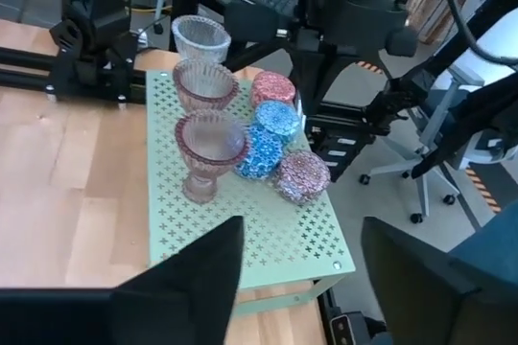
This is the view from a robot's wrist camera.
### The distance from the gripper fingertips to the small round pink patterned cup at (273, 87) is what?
Estimated at 36.5 cm.

